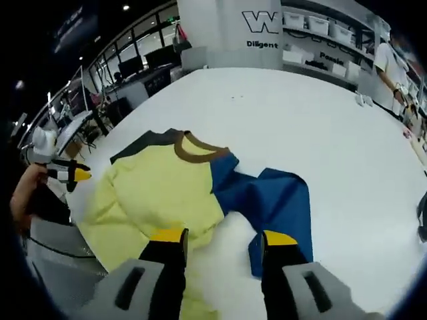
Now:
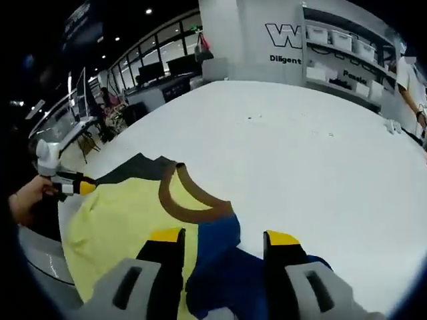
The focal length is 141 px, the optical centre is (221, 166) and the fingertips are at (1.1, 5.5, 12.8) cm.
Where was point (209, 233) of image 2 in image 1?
[217, 166]
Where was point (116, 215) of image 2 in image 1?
[140, 174]
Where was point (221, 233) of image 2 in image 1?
[225, 164]
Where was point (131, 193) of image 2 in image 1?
[149, 157]
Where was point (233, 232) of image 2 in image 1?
[232, 162]
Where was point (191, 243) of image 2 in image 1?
[206, 174]
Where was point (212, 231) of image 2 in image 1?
[219, 164]
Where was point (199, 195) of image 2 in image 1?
[206, 146]
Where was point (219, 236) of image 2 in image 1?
[224, 166]
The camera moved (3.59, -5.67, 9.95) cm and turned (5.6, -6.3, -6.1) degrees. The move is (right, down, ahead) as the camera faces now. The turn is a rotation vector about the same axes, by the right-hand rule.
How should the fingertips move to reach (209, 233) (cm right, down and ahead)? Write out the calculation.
Same point in image 1: (217, 166)
Lens distortion: too large to triangulate
Estimated depth ~ 15.6 cm
Right of the camera ~ -1.4 cm
Down from the camera ~ 8.1 cm
From the fingertips = (right, down, depth) - fingertips = (-1.4, 8.1, 15.6) - (1.1, 5.5, 12.8) = (-2.5, 2.6, 2.8) cm
Is that point where the fingertips would close? no
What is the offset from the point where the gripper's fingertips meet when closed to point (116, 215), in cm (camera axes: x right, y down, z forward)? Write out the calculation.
Same point in image 1: (140, 174)
Lens distortion: too large to triangulate
Estimated depth ~ 18.5 cm
Right of the camera ~ -18.3 cm
Down from the camera ~ 8.6 cm
From the fingertips = (right, down, depth) - fingertips = (-18.3, 8.6, 18.5) - (1.1, 5.5, 12.8) = (-19.4, 3.1, 5.7) cm
Is that point where the fingertips would close? no
